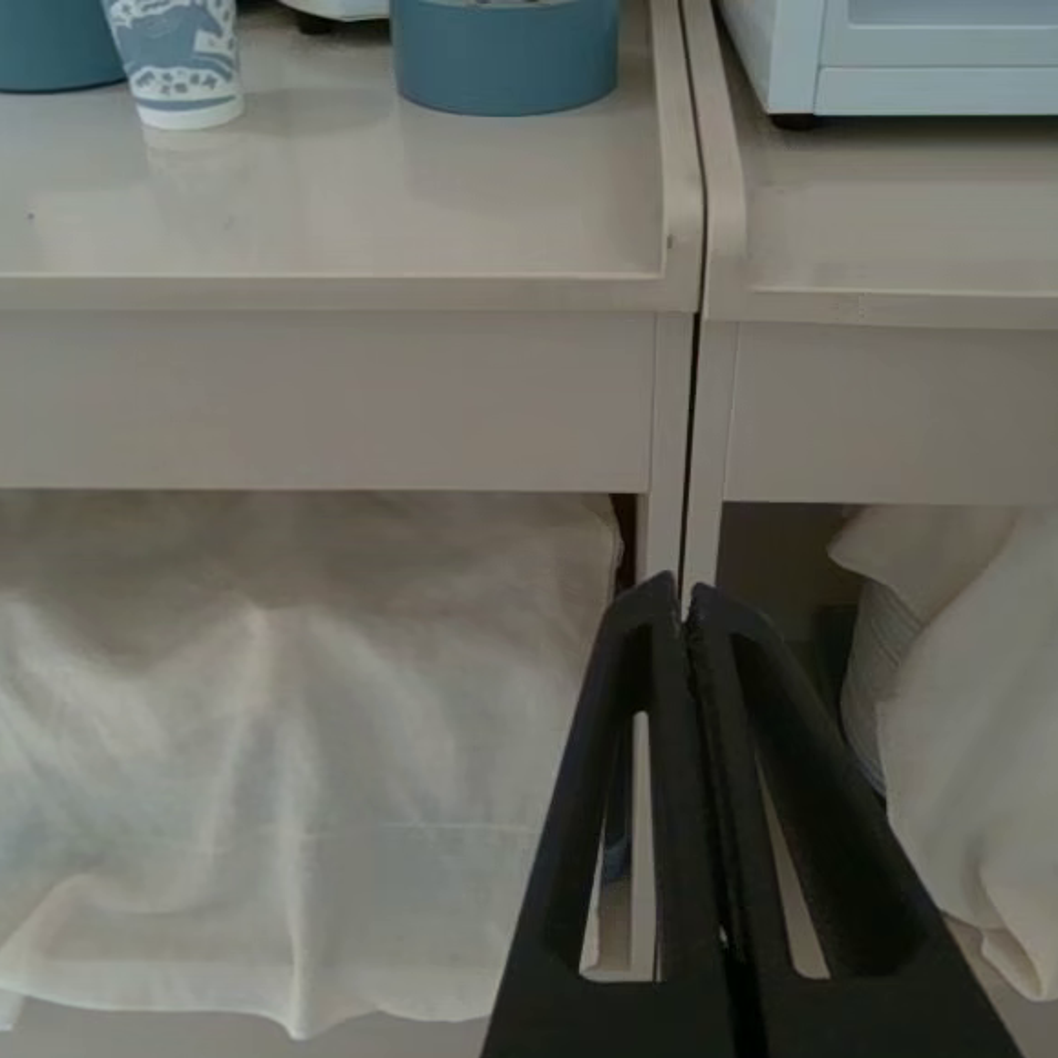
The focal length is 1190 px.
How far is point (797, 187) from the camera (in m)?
0.518
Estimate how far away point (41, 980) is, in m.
0.785
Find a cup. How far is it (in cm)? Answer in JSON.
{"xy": [161, 57], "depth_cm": 55.4}
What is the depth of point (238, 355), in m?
0.481
